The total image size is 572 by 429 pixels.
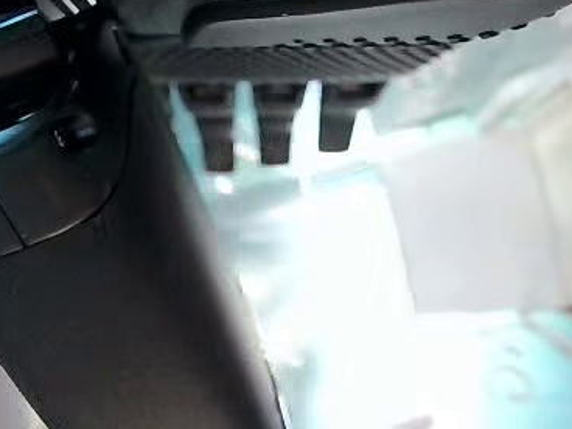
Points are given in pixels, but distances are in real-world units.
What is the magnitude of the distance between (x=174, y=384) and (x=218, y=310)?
0.047 feet

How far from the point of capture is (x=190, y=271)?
0.231ft

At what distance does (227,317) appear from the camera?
3.10 inches

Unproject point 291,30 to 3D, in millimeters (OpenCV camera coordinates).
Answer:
(0, -26, 69)

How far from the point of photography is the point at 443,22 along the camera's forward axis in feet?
0.223

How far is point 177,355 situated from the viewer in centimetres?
7.2

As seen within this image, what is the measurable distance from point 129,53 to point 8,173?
0.095 feet

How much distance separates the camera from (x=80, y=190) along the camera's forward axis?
2.27 inches

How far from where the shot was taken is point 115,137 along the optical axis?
0.060 meters

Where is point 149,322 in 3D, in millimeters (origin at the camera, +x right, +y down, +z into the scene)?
(-21, 16, 68)

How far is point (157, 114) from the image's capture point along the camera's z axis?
6.9 cm

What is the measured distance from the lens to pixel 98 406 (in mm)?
73

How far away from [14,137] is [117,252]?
0.020 m

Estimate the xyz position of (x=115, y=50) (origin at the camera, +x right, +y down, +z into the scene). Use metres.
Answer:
(-0.024, -0.023, 0.065)

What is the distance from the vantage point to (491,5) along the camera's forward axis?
0.065 metres

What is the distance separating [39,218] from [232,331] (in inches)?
1.48

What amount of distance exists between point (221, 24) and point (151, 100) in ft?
0.048

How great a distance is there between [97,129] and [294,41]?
3.3 centimetres
